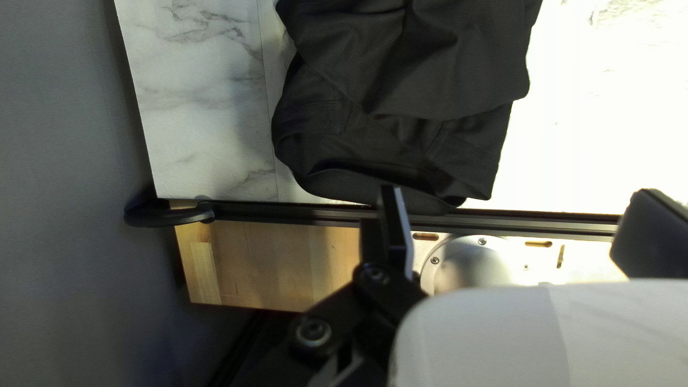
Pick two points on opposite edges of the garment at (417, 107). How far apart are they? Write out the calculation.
Actual span ≈ 21.1 cm
Edges: (277, 107), (510, 107)
Span in pixels = 510 - 277 = 233 px
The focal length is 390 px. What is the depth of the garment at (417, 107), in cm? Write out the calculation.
Distance = focal length * actual span / span in pixels = 390 * 21.1 / 233 = 35.3 cm
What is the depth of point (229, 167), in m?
0.451
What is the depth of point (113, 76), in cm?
43.3
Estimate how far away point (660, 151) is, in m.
0.363
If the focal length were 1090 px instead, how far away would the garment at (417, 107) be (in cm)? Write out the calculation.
Distance = focal length * actual span / span in pixels = 1090 * 21.1 / 233 = 98.7 cm
